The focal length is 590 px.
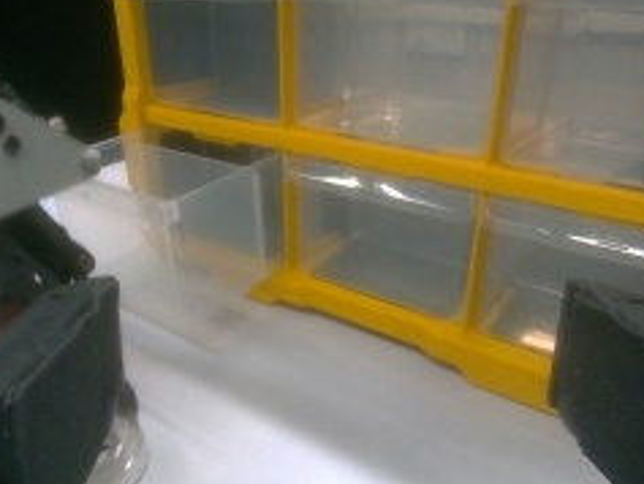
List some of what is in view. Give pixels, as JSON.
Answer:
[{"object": "clear case", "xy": [115, 452]}]

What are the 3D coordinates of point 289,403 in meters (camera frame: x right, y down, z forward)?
(-0.018, 0.086, 0.309)

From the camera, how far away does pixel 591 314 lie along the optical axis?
9.5 centimetres

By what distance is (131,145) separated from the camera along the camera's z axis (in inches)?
15.71

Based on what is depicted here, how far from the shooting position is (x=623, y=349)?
0.289 ft

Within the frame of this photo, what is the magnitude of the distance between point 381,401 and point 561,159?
0.484 feet

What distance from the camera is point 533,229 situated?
0.276 m

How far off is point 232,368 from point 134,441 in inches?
4.37

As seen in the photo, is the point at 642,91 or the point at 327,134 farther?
the point at 327,134

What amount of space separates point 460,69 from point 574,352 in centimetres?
21.0

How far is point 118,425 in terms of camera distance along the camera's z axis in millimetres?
228

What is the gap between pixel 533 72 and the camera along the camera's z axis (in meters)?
0.264

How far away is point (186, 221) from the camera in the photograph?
0.298 meters

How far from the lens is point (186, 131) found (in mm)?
389

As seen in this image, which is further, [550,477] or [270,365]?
[270,365]

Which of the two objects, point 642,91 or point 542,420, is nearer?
point 642,91

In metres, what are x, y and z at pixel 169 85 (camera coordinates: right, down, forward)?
(-0.102, -0.104, 0.393)

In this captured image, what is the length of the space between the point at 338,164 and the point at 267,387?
0.129 meters
